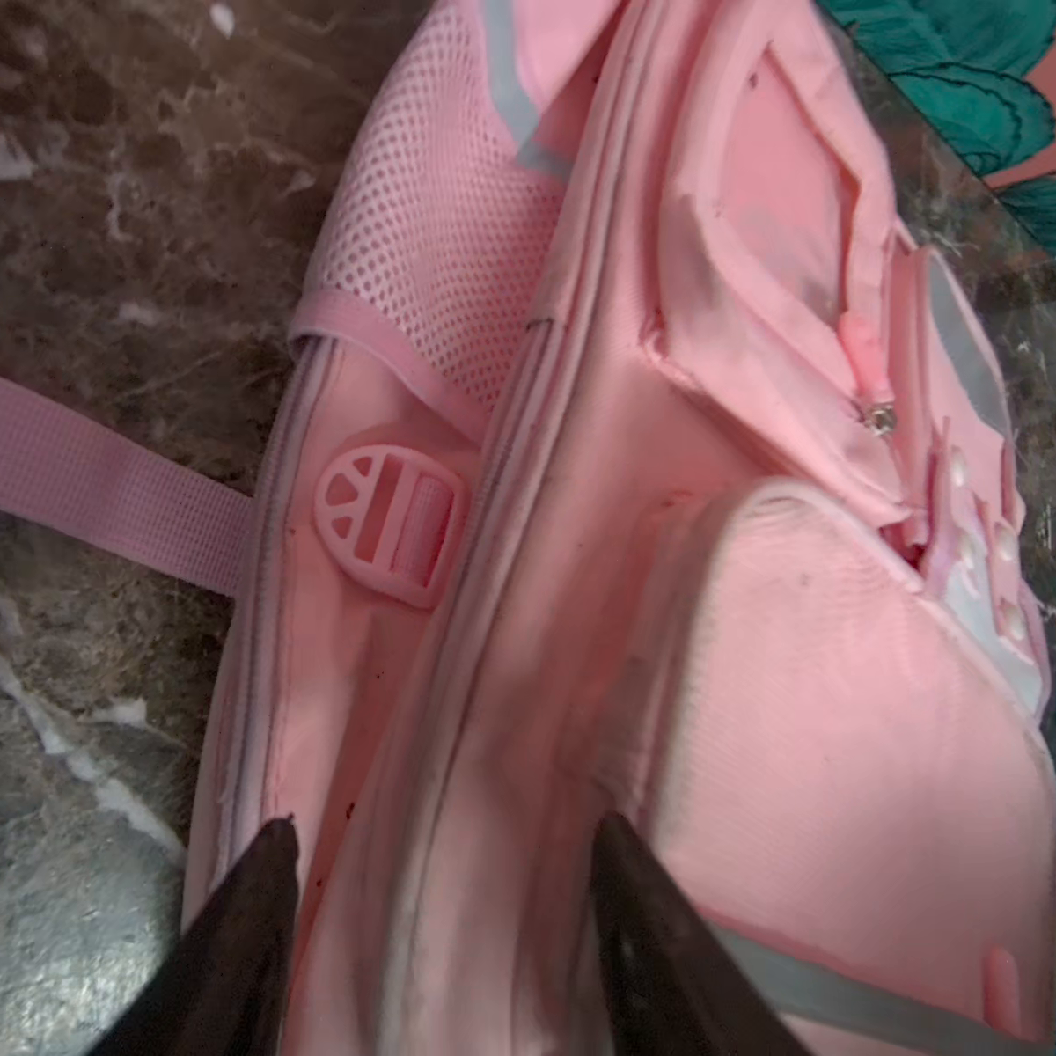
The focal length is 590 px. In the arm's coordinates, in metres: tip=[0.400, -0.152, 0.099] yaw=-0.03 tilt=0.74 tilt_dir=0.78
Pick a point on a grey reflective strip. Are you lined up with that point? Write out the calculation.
Grey reflective strip: at (970, 361)
Where the gripper would land, going straight down: (270, 714)
Offset right in the picture ≈ 0.245 m
Offset up in the picture ≈ 0.109 m
Picture right, in the arm's axes = (cos(yaw), sin(yaw)) = (cos(-0.03), sin(-0.03)) = (1.000, -0.030)
Picture up, in the arm's axes = (-sin(yaw), cos(yaw)) = (0.030, 1.000)
Move = offset right × picture right + offset up × picture up = 0.245 × (1.000, -0.030) + 0.109 × (0.030, 1.000) = (0.248, 0.102) m
Target = tip + move = (0.400, -0.152) + (0.248, 0.102) = (0.648, -0.050) m
Distance to move = √(0.248² + 0.102²) = 0.268 m
Lined up (within 0.02 m)? 0.268 ≥ 0.02, so no
